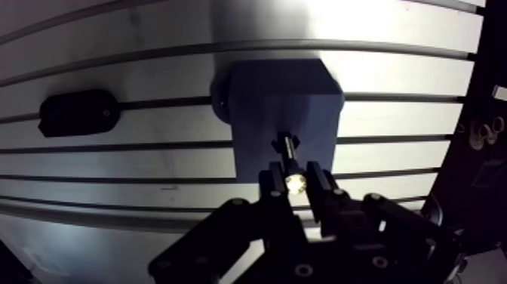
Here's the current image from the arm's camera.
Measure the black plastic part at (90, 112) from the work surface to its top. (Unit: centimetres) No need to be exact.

Its top is 3 cm up.

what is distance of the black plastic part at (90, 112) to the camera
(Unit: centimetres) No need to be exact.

It's roughly 26 cm from the lens.

